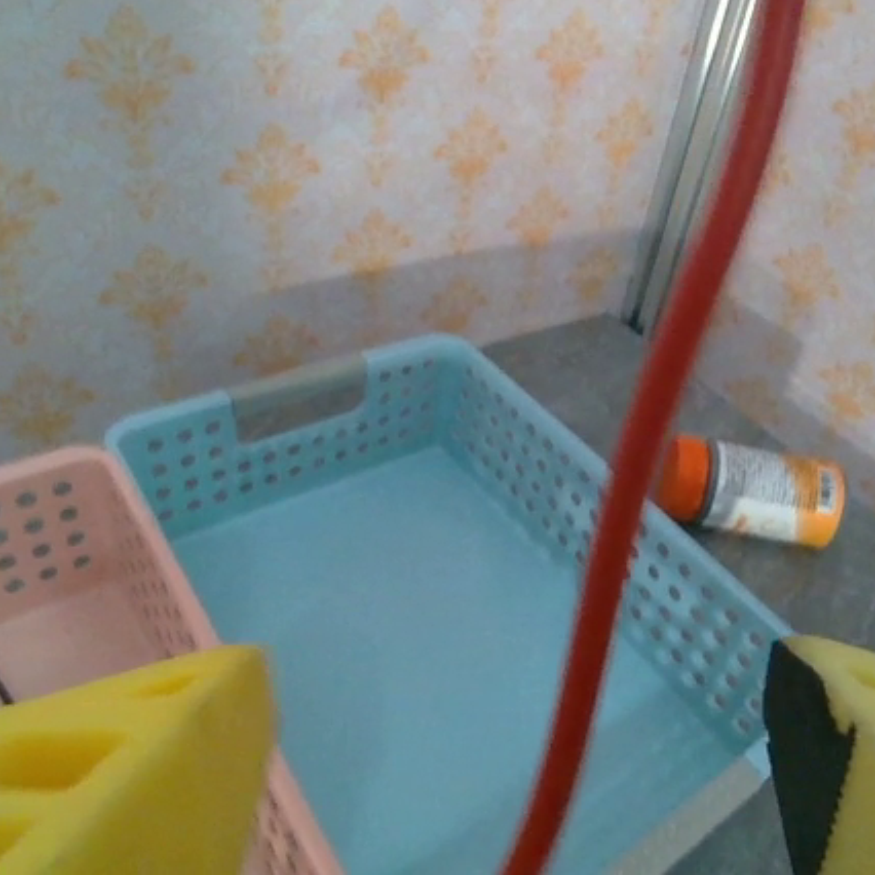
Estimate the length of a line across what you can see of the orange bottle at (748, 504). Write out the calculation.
True size ≈ 5.6 cm
Endpoints: (742, 537), (759, 448)
Size in pixels = √((759 − 742)² + (537 − 448)²) = 91 px
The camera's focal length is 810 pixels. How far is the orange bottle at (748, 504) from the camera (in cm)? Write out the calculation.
Distance from the camera = focal length × true size / size in pixels = 810 × 5.6 / 91 = 49.8 cm
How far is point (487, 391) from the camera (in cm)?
47.8
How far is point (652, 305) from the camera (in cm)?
72.4
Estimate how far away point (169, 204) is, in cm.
44.2
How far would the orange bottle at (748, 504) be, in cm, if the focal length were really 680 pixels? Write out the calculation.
Distance from the camera = focal length × true size / size in pixels = 680 × 5.6 / 91 = 41.8 cm
